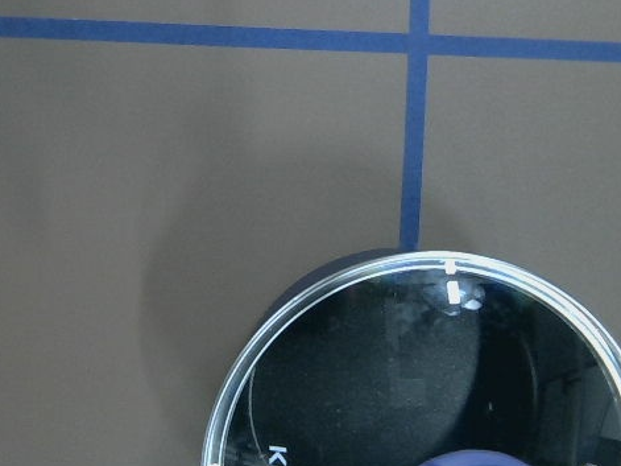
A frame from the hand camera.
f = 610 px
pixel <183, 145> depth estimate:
31 cm
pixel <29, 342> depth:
31 cm
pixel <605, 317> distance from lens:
33 cm
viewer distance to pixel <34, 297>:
31 cm
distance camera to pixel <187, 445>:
32 cm
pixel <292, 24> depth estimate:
31 cm
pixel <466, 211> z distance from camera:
32 cm
